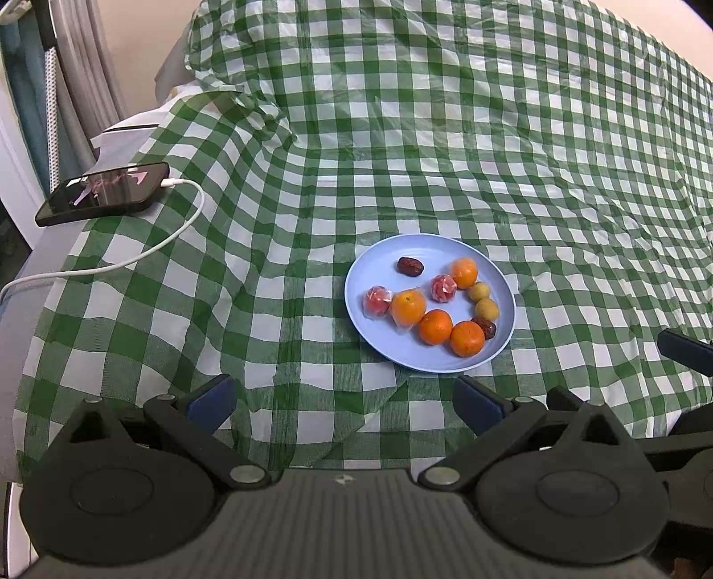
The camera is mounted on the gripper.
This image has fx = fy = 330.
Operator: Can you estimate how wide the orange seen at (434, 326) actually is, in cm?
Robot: 3.4 cm
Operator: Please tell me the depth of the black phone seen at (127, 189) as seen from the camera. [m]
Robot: 0.262 m
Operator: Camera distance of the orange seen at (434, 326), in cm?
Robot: 33.3 cm
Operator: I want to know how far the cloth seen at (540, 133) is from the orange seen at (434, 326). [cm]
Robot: 52.8 cm
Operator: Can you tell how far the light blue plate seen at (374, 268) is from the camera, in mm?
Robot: 407 mm
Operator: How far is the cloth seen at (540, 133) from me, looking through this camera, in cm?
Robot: 54.2 cm
